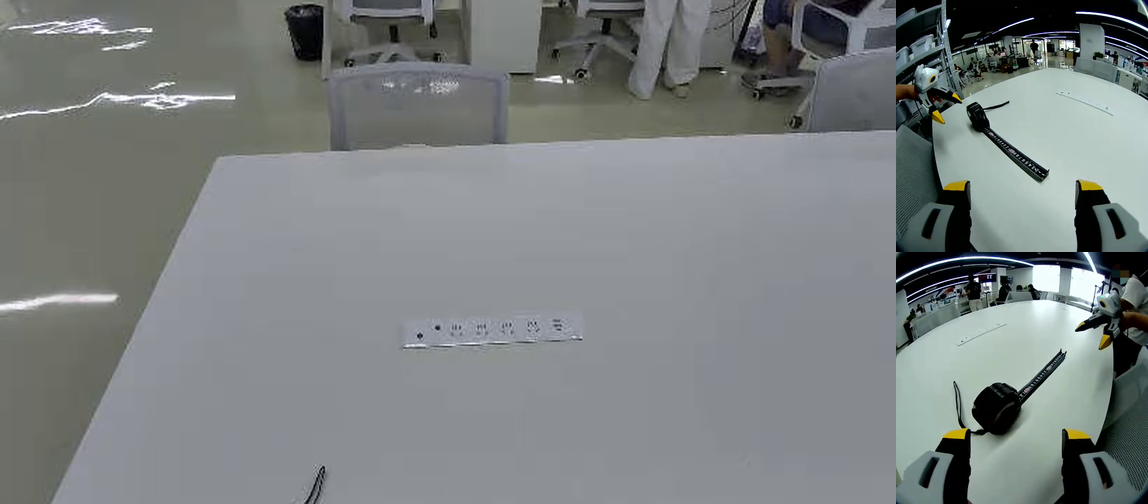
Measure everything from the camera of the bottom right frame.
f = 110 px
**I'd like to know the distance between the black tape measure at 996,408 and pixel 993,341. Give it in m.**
roughly 0.346 metres

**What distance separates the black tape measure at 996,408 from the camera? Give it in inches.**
5.9 inches, roughly.

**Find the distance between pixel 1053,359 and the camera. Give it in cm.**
33.7 centimetres.

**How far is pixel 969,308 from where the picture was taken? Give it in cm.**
Roughly 245.7 centimetres.

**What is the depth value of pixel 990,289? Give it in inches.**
It's about 105.1 inches away.

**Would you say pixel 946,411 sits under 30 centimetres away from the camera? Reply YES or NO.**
YES.

